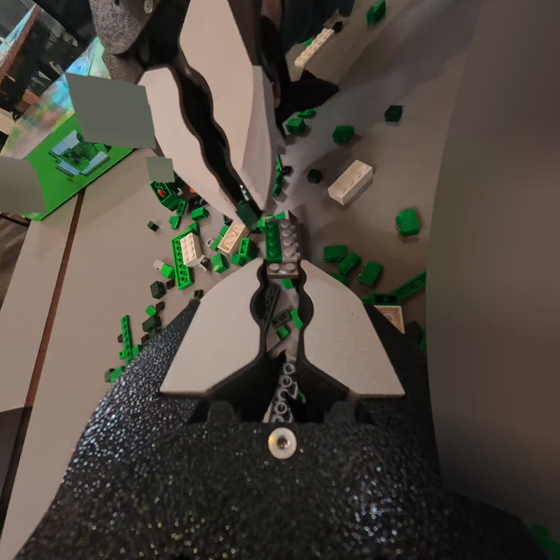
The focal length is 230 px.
whether the spot at pixel [224, 118] is farther from the viewer than the spot at pixel [167, 365]
A. No B. Yes
B
whether the spot at pixel [137, 48] is farther from the viewer than the spot at pixel [437, 90]
A. No B. Yes
A
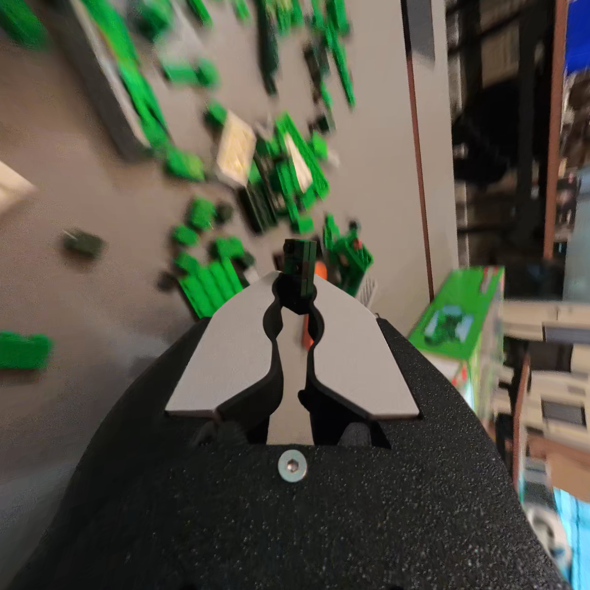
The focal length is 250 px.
whether the spot at pixel [300, 414] is farther from the viewer than the spot at pixel [563, 103]
A. Yes B. No
B
whether the spot at pixel [211, 370] is farther from the viewer than the spot at pixel [524, 529]
A. Yes B. No
A
